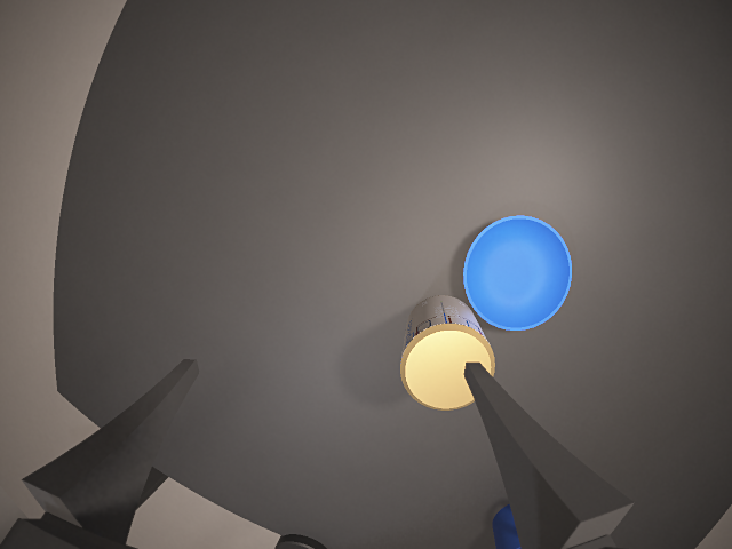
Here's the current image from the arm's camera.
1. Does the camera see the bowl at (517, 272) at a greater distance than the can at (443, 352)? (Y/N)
Y
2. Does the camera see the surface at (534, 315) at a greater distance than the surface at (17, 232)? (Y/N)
N
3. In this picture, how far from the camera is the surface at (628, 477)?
Around 353 mm
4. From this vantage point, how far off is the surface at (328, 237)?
Around 368 mm
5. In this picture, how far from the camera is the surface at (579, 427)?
Around 355 mm
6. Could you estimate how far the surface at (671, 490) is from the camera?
Around 343 mm
